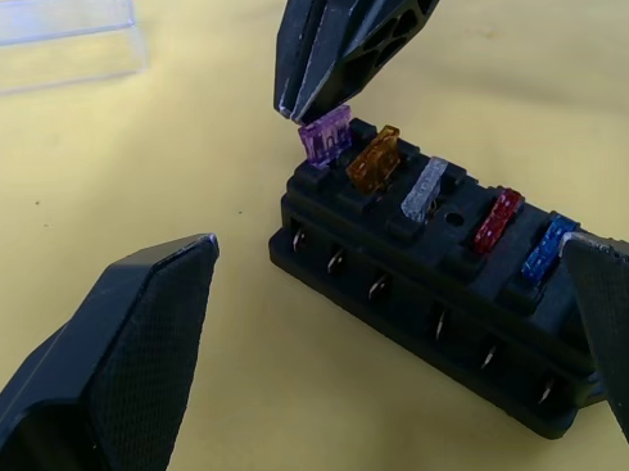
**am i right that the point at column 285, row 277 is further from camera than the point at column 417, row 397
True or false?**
True

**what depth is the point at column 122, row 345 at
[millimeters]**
65 mm

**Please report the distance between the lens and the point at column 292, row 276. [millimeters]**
157 mm

